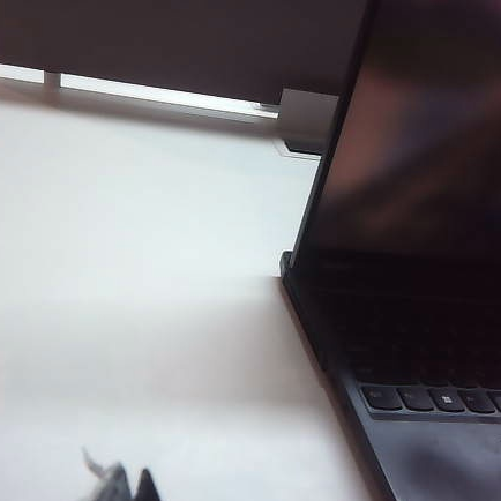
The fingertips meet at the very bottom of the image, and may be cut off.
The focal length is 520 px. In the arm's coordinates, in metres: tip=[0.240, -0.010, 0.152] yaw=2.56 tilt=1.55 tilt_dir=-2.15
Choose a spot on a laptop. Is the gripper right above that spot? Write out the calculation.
Laptop: pixel (431, 348)
Where the gripper would land: below the image
Error right in the image ≈ 0.182 m
Error up in the image ≈ 0.207 m
Image right, in the arm's axes = (cos(yaw), sin(yaw)) = (cos(2.56), sin(2.56)) = (-0.836, 0.549)
Image up, in the arm's axes = (-sin(yaw), cos(yaw)) = (-0.549, -0.836)
Move = error right × image right + error up × image up = 0.182 × (-0.836, 0.549) + 0.207 × (-0.549, -0.836) = (-0.266, -0.073) m
Target = tip + move = (0.240, -0.010) + (-0.266, -0.073) = (-0.026, -0.083) m
Distance to move = √((-0.266)² + (-0.073)²) = 0.276 m
Lined up (within 0.02 m)? 0.276 ≥ 0.02, so no
